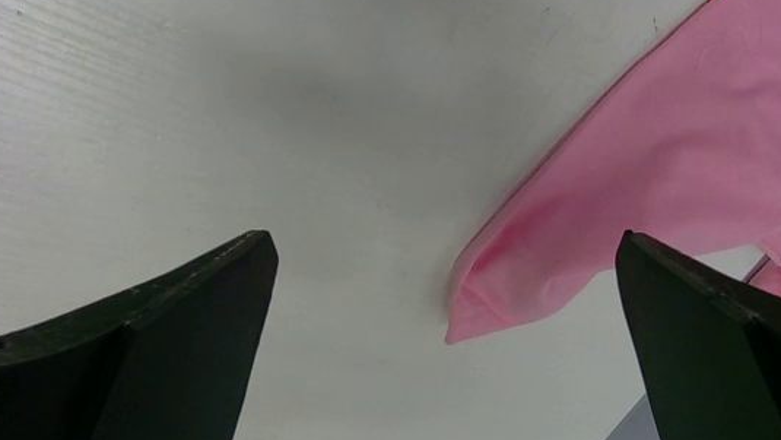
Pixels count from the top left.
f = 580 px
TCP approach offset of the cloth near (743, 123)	9.9 cm
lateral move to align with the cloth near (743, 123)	Right by 13.4 cm
